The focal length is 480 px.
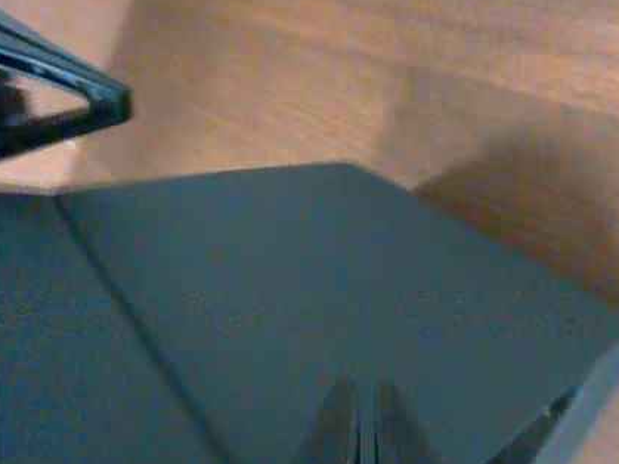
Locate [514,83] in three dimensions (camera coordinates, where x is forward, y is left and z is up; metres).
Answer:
(0.343, -0.155, 0.112)

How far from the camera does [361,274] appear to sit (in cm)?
22.3

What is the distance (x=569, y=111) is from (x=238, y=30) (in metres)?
0.419

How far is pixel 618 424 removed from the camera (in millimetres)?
268

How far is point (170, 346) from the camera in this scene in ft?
0.509

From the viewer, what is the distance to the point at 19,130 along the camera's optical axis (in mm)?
230

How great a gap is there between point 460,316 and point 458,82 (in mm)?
239

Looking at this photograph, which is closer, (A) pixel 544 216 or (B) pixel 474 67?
(A) pixel 544 216

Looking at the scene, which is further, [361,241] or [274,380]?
[361,241]

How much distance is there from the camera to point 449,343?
0.608 feet

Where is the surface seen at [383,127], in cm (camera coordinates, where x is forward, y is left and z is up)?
(42.2, -6.7, 9.3)

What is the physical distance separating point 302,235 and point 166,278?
79 millimetres

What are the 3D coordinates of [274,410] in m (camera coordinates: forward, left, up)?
(0.139, 0.010, -0.050)

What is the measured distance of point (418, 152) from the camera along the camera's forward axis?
392 mm

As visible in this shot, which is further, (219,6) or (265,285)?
(219,6)

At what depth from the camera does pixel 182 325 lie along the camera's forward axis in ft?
0.540

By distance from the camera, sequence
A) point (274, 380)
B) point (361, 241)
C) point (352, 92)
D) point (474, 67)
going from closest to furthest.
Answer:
point (274, 380) < point (361, 241) < point (474, 67) < point (352, 92)

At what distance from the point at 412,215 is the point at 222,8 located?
447 millimetres

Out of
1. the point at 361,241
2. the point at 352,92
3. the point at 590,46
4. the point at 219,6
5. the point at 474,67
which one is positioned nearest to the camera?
the point at 361,241

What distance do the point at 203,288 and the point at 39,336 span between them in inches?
2.11

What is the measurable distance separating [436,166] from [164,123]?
1.413 feet

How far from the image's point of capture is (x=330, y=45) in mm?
483

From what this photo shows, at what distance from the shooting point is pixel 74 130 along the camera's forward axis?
221 mm
